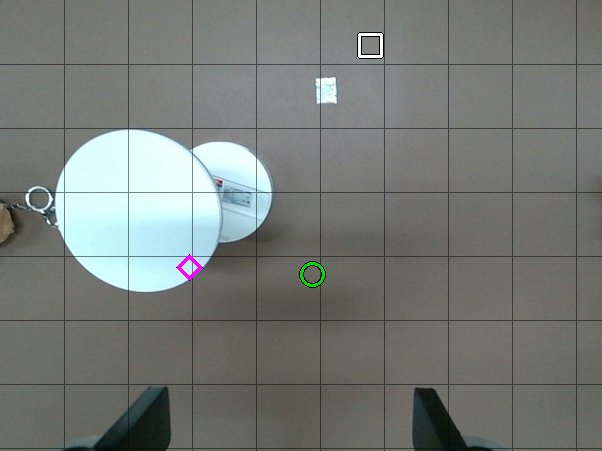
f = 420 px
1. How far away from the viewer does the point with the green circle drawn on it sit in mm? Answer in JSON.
{"result_mm": 539}
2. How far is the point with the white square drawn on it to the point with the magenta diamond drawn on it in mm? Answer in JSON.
{"result_mm": 345}
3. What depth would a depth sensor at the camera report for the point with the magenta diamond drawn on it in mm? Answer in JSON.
{"result_mm": 307}
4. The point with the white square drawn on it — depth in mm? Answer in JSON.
{"result_mm": 490}
